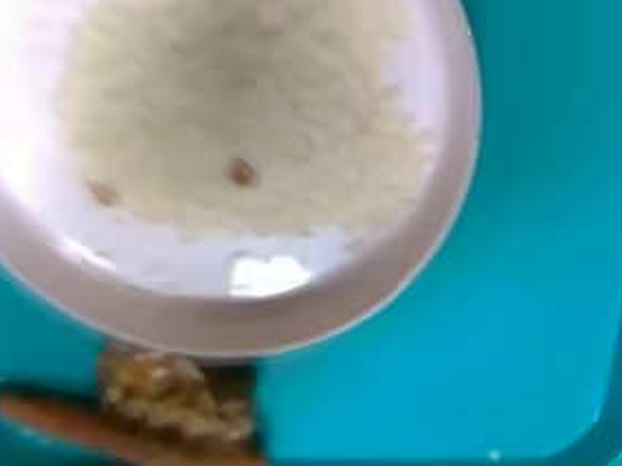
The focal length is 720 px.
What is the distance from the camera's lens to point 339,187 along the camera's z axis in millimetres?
262

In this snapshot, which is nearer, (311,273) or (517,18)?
(517,18)

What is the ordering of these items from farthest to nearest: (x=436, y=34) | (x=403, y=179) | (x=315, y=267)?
(x=315, y=267) → (x=403, y=179) → (x=436, y=34)

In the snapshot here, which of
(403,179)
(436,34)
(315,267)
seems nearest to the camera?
(436,34)

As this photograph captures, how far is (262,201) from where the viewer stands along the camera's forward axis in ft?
0.876

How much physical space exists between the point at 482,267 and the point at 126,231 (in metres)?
0.139

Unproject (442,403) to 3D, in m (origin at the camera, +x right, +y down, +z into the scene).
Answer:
(0.059, 0.076, 0.312)

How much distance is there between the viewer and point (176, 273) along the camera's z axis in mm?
286

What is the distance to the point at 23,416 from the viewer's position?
0.318 meters

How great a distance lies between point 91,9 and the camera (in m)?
0.247

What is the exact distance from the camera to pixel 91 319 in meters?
0.282

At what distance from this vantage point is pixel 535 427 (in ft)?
1.027

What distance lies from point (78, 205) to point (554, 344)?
0.198 m

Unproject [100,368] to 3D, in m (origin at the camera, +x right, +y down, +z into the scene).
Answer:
(-0.085, 0.055, 0.302)

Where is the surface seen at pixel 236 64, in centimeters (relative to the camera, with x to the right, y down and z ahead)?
(-2.4, -5.6, 24.6)

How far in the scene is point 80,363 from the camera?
316 millimetres

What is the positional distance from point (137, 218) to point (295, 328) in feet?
0.238

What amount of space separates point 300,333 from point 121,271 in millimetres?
72

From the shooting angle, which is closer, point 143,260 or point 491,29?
point 491,29

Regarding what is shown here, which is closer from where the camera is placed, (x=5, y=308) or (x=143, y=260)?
(x=143, y=260)

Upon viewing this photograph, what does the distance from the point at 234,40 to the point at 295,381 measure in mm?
147

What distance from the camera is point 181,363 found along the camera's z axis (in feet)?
0.962

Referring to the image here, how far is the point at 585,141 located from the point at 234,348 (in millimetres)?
156
